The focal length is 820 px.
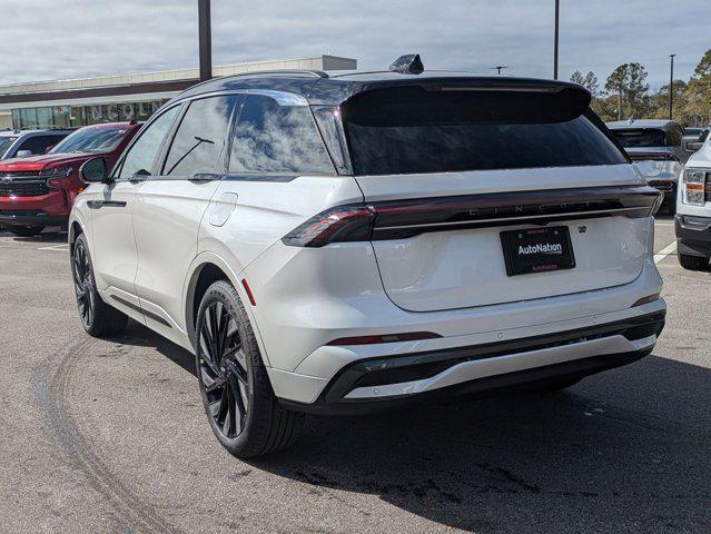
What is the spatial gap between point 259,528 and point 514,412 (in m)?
1.81

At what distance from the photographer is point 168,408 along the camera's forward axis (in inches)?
184

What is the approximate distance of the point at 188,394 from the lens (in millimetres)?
4941

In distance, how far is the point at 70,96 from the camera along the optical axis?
75.5 meters

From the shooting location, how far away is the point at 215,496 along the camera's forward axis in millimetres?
3516

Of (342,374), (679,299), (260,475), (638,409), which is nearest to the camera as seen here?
(342,374)

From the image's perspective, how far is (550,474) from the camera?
3654 millimetres

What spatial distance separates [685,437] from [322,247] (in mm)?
2210

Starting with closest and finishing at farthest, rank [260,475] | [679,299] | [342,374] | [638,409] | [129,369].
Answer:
[342,374], [260,475], [638,409], [129,369], [679,299]

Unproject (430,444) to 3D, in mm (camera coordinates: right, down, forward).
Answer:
(369, 878, 4035)

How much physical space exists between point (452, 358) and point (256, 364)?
0.87 metres

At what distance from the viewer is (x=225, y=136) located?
13.8 feet

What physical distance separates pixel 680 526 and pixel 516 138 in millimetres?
1728

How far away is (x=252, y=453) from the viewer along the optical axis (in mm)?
3771

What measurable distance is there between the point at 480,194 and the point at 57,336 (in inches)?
174

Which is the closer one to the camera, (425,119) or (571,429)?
(425,119)

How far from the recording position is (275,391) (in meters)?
3.43

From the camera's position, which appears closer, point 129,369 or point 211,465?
point 211,465

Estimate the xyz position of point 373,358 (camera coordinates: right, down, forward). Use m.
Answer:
(0.07, 0.35, 3.12)

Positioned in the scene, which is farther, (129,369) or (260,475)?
(129,369)

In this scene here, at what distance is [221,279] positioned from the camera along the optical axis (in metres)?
3.92

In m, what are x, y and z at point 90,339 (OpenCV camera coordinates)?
(-2.07, 0.57, 6.38)

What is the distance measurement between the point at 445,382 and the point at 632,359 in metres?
1.09
